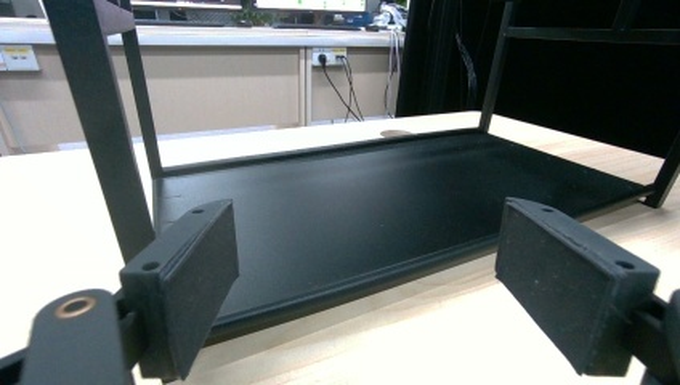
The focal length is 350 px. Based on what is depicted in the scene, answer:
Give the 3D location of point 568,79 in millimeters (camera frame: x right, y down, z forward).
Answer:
(576, -288, 870)

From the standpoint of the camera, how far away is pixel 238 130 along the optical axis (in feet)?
4.530

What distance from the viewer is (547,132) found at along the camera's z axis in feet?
1.728

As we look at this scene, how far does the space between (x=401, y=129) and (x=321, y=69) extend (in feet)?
3.339

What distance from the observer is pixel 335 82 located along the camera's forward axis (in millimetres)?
1454

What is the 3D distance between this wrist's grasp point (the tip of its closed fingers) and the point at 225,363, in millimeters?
92

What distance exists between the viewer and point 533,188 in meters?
0.308

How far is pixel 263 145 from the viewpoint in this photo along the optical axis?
1.312ft

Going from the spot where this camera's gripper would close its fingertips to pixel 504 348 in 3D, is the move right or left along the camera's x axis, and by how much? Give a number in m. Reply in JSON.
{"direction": "right", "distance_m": 0.066}

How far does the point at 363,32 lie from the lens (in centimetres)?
155.3

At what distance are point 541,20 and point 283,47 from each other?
85.8 centimetres

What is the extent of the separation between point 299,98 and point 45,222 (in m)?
1.247

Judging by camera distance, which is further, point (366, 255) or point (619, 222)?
point (619, 222)

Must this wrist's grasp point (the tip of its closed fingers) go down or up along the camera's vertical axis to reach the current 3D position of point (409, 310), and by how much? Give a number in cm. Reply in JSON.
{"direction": "down", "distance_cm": 5.2}

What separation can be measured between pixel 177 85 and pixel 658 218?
1.328 m

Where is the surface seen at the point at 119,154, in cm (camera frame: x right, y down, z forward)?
(-7.2, -1.3, 11.3)

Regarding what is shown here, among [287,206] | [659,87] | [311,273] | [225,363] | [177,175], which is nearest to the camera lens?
[225,363]

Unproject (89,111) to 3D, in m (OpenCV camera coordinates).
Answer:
(-0.076, -0.025, 0.105)

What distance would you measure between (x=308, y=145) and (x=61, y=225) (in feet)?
0.795

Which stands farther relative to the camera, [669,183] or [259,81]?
[259,81]

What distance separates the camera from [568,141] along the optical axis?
1.584ft

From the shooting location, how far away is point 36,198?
27.1 centimetres

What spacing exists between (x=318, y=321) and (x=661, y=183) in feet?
1.065

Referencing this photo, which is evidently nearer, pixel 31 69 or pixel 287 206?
pixel 287 206

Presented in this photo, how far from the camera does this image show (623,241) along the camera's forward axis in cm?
25.1

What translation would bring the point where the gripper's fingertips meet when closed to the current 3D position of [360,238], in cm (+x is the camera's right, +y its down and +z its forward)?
(0.4, 2.1, 11.3)

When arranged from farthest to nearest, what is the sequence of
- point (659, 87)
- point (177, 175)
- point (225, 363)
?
1. point (659, 87)
2. point (177, 175)
3. point (225, 363)
